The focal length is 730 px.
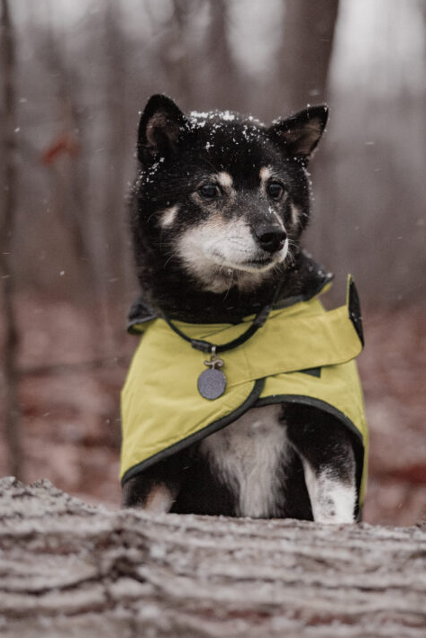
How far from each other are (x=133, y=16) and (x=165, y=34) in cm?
218

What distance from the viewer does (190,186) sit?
112 inches

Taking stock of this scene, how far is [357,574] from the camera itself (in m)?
1.83

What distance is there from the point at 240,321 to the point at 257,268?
0.20 m

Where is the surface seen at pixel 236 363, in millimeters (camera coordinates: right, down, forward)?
(81, 154, 2519)

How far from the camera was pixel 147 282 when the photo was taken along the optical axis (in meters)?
2.90

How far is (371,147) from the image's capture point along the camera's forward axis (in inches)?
970

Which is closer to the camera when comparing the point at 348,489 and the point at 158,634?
the point at 158,634

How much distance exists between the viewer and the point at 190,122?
2.91 metres

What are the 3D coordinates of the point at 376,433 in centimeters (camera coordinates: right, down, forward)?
(178, 124, 793)

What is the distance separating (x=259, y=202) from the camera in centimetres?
281

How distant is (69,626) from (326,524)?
32.7 inches

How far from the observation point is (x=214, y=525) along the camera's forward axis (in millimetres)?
1992

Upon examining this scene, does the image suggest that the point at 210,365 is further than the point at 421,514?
No

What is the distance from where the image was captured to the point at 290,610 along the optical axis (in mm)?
1703

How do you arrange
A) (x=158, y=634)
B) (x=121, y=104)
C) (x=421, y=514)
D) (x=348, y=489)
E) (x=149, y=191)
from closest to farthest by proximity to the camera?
(x=158, y=634)
(x=348, y=489)
(x=149, y=191)
(x=421, y=514)
(x=121, y=104)

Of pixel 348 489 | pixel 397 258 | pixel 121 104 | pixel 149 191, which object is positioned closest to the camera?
pixel 348 489

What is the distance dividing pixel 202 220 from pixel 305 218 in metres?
0.50

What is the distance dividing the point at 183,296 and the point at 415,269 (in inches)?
339

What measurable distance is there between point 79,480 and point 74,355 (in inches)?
184

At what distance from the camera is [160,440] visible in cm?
246

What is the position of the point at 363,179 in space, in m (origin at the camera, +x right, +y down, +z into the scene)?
(5.79, -5.37, 27.87)

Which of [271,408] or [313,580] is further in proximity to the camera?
[271,408]
